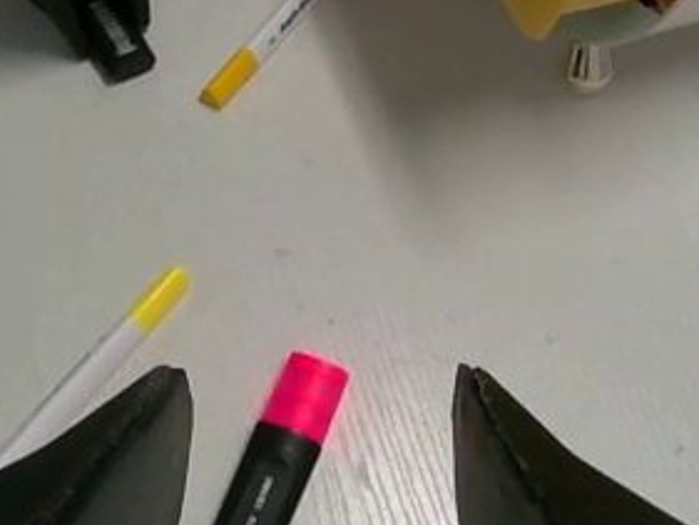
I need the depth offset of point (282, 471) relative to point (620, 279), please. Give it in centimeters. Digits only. -7.2
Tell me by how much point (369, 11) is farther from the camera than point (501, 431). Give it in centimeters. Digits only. 38.0
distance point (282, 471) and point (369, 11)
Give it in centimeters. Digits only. 24.4
